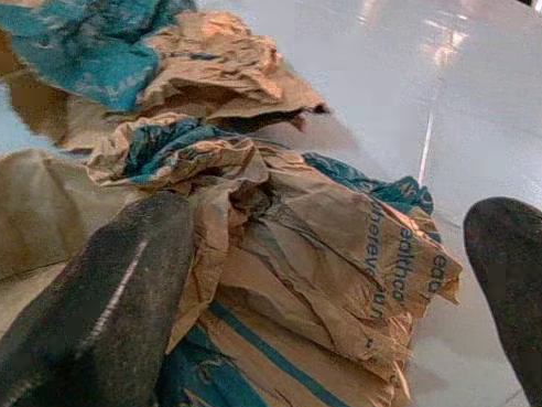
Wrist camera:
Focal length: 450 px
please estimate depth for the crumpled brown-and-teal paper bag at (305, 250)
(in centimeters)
11.2 cm
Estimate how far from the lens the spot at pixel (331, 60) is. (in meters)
0.256 m
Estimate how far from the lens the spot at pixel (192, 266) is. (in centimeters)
10.1 cm
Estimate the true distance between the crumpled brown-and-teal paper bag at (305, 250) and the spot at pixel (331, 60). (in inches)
6.9 in
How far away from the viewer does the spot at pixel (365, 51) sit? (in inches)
11.0 in
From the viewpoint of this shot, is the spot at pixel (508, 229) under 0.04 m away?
No
